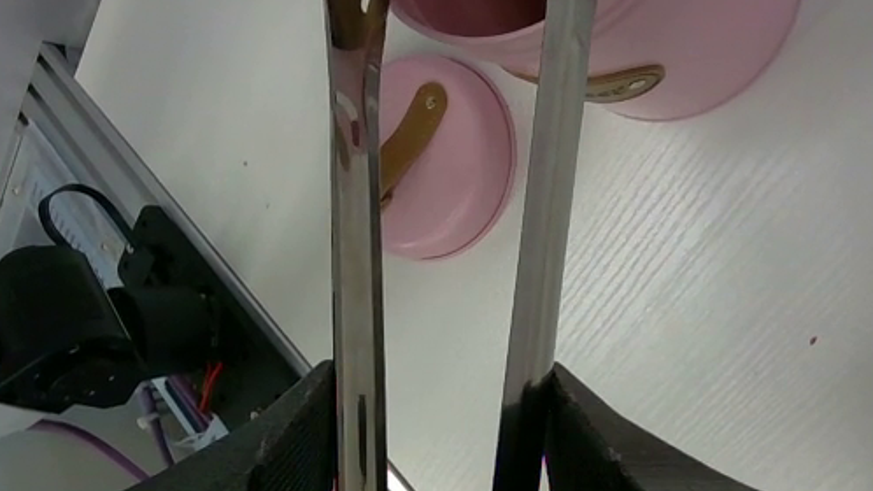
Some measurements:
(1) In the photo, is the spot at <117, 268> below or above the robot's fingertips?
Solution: Above.
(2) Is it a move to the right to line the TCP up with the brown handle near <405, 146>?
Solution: No
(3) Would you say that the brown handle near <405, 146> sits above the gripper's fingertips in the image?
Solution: Yes.
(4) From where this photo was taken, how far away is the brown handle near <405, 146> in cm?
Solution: Around 34.3 centimeters.
